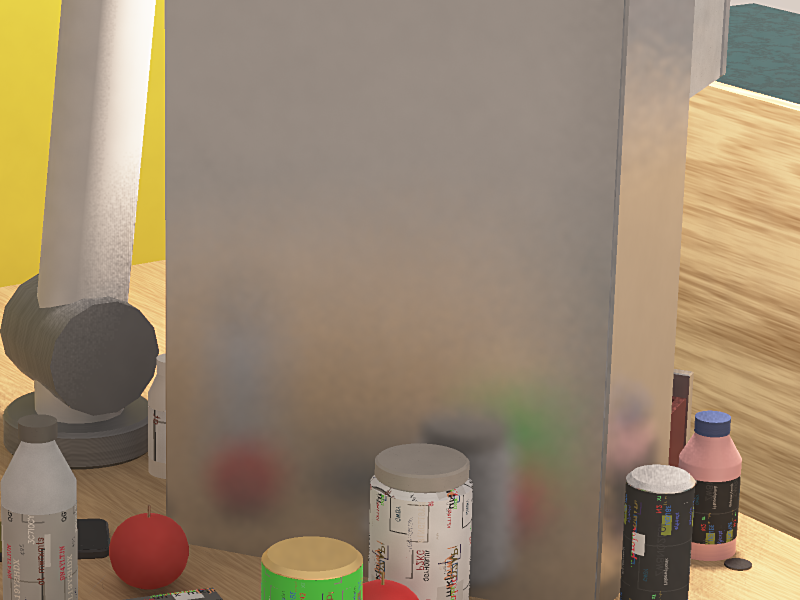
Does the bottle at (713, 486) lie beyond 5 m of the camera? Return a boolean. -> False
Work out how far the coin at (738, 564) is from the camera's viewpoint. -> Roughly 2.18 m.
The surface at (6, 599) and the surface at (739, 34): how much farther off is the second one? -> Roughly 5.83 m.
